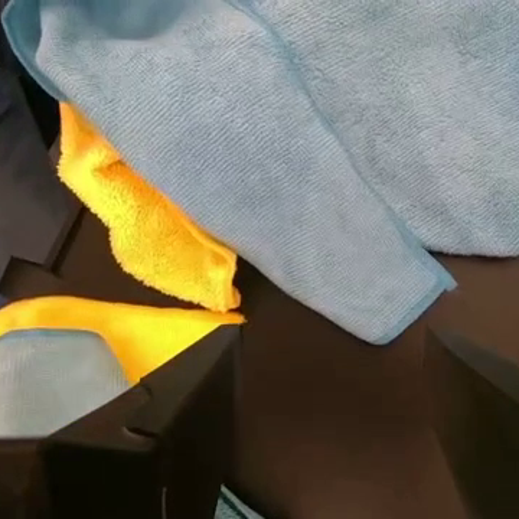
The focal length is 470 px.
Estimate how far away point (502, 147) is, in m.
0.246
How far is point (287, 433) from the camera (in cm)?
24.9
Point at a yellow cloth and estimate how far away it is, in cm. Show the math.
Pixel: (169, 254)
Endpoints: (60, 154), (232, 309)
Span in the image = √((232 - 60)² + (309 - 154)²) = 232 px
True span ≈ 12.1 cm
Depth = focal length × true span / span in the image = 470 × 12.1 / 232 = 24.5 cm
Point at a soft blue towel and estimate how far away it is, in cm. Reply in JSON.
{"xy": [477, 103], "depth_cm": 24.8}
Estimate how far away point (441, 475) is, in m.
0.233
